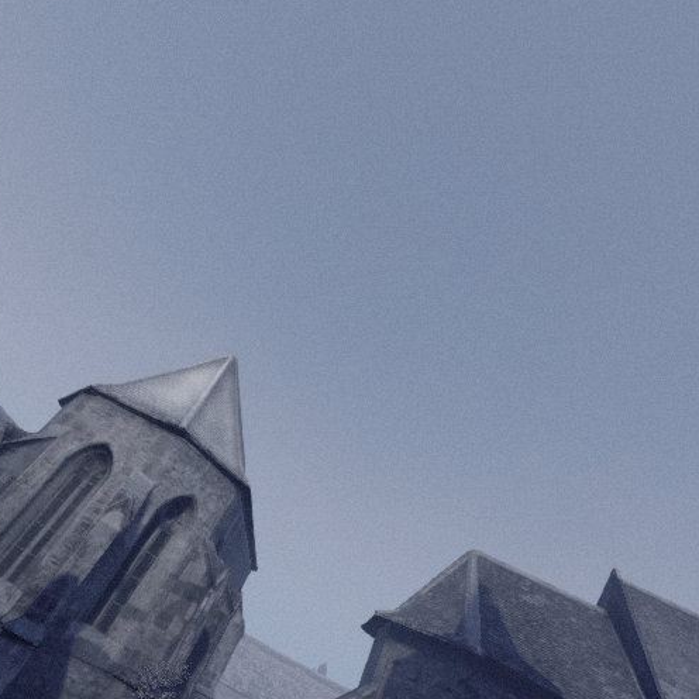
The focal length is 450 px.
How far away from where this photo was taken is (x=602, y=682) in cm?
1429

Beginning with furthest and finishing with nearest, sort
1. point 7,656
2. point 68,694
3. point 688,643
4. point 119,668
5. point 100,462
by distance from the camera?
point 688,643
point 100,462
point 119,668
point 68,694
point 7,656

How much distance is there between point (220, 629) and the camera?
13.0 meters

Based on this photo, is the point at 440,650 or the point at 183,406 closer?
the point at 183,406

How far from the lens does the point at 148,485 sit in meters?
10.9

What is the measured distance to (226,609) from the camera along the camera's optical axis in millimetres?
13354

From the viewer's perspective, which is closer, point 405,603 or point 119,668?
point 119,668

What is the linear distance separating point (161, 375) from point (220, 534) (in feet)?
17.4

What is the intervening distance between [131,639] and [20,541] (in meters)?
3.49

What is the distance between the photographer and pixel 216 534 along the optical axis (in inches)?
498

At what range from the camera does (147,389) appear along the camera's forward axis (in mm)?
13222

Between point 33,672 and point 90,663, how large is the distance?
115cm

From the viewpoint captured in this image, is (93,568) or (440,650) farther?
(440,650)

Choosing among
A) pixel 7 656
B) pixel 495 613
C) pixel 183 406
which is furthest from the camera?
pixel 495 613

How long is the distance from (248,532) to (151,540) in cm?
542

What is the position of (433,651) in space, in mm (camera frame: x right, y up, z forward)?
(2829, -10342, 14509)

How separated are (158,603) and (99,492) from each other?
319 cm

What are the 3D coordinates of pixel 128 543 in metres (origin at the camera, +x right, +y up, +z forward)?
(-5.35, -4.77, 10.43)

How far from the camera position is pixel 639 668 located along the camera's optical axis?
1532 centimetres

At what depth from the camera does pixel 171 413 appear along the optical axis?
40.9 feet

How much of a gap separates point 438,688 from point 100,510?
11.7 metres

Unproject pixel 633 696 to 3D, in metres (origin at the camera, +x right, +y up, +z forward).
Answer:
(9.38, -11.59, 14.19)

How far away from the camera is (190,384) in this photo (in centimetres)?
1441
